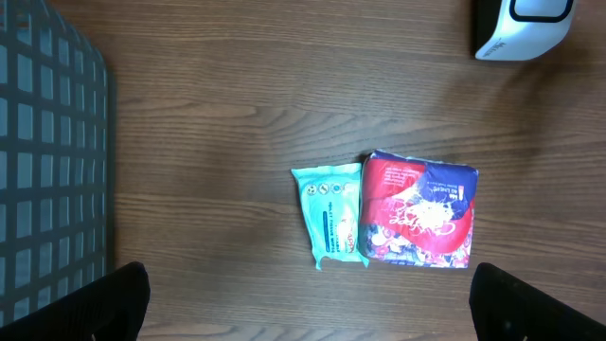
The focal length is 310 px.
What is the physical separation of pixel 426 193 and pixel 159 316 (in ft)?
1.20

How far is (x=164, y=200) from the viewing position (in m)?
0.39

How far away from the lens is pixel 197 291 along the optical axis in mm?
394

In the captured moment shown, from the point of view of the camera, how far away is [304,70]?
1.328 feet

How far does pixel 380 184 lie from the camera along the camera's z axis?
0.35 m

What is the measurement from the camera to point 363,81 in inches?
16.07

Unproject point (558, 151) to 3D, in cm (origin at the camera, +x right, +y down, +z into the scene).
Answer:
(34.9, -2.9, 41.9)

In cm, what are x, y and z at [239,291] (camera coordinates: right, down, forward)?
(-8.5, 15.4, 39.6)

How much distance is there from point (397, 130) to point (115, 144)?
1.200 feet

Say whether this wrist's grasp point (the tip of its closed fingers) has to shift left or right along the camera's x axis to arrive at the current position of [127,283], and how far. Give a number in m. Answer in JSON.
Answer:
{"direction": "left", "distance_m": 0.049}

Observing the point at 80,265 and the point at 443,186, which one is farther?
the point at 443,186

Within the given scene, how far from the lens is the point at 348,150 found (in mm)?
406

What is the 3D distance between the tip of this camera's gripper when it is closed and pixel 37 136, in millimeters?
260

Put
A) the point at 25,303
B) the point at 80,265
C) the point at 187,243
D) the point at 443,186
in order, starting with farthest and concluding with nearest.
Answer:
the point at 187,243, the point at 443,186, the point at 80,265, the point at 25,303

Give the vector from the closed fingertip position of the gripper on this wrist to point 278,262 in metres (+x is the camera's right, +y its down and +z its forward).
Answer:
(-0.033, 0.084, 0.304)

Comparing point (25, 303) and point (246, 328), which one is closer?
point (25, 303)

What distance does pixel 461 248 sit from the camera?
1.161 feet

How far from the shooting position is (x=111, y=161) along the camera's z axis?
376 mm

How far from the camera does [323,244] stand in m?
0.37

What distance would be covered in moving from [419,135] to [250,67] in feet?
0.79

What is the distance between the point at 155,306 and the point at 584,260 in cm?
57.9

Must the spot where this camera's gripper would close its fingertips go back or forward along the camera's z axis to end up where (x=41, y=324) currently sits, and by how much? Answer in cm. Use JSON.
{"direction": "back", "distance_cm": 3.5}

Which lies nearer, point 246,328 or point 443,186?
point 443,186

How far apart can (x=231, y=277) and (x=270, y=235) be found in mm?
73

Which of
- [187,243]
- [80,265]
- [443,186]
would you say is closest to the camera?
[80,265]

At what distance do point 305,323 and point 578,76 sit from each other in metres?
0.50

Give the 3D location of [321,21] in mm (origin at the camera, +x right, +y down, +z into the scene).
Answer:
(22, -200, 407)
